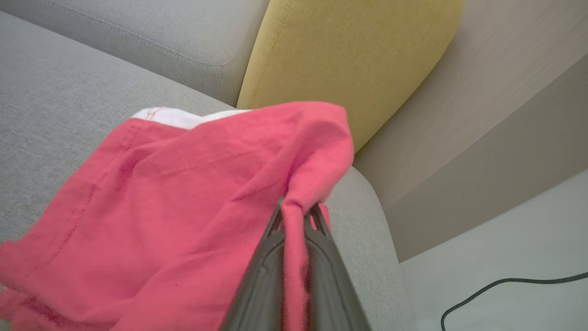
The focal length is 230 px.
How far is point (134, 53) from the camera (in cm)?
41.2
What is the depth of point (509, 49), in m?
0.32
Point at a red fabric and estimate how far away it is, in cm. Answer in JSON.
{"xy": [129, 259], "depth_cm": 11.0}
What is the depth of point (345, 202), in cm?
35.9
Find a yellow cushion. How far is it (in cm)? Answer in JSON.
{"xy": [347, 53], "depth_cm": 37.3}
